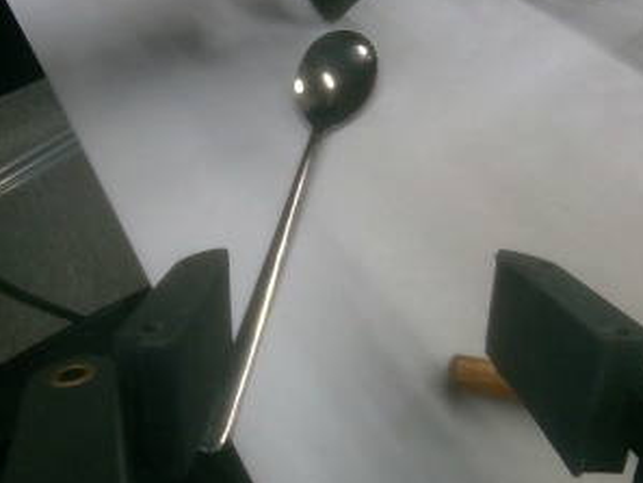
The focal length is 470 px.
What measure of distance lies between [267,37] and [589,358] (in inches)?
8.82

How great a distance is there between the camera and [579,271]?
0.16 m

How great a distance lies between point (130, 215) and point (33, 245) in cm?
101.1

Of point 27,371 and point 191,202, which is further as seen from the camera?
point 27,371

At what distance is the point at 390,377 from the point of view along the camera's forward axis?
0.15 m

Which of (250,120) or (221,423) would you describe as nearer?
(221,423)

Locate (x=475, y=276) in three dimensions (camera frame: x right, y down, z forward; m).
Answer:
(0.054, 0.012, 0.165)

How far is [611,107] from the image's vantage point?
19.4cm

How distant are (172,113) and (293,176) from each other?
0.07 m

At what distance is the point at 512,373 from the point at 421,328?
66mm

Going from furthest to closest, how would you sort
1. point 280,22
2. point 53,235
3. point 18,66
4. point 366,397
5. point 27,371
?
point 18,66, point 53,235, point 27,371, point 280,22, point 366,397

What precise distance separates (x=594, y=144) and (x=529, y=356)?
0.14 m

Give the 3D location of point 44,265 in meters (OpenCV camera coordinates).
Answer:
(-0.600, 0.052, 1.009)

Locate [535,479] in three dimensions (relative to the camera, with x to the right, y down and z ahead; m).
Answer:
(0.061, 0.067, 0.132)

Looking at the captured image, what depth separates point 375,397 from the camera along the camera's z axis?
0.15m

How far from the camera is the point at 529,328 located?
0.281ft

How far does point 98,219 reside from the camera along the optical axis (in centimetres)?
105.5

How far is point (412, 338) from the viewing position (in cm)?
15.6

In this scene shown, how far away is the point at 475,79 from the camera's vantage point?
8.32 inches

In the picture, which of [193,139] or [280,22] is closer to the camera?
[193,139]

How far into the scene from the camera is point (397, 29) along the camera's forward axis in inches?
9.24

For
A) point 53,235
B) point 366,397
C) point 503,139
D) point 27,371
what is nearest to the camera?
point 366,397

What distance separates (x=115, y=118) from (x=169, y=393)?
0.650 feet
